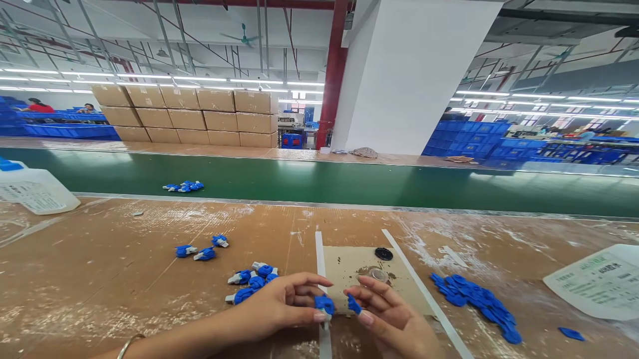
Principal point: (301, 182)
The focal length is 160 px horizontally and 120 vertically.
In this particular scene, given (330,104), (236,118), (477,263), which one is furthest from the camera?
(330,104)

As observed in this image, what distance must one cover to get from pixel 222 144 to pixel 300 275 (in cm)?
172.9

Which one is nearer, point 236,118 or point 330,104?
point 236,118

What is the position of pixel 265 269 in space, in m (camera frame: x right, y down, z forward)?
(-0.064, 0.208, 0.287)

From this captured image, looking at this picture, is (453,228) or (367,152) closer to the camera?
(453,228)

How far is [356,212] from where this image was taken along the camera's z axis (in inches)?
19.60

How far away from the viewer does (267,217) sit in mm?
456

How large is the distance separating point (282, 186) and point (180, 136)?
1.297 metres

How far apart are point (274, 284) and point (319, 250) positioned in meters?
0.160

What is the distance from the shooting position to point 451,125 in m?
1.617

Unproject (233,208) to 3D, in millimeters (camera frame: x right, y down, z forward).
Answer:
(-210, 105, 495)

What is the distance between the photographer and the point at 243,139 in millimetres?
1563

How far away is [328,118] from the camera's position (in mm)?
1791

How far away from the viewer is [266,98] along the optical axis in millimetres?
1315

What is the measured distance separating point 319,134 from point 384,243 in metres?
1.837

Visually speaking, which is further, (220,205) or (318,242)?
(220,205)

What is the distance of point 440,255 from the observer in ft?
1.175

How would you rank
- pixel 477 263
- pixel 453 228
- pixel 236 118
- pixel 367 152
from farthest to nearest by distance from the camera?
pixel 236 118
pixel 367 152
pixel 453 228
pixel 477 263

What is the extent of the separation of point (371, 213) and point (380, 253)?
0.174 meters

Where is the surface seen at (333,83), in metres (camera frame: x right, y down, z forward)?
(0.332, -1.364, 1.646)

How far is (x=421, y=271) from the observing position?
317 millimetres

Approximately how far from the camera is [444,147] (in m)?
1.726

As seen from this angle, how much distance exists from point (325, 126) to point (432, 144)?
4.168 feet
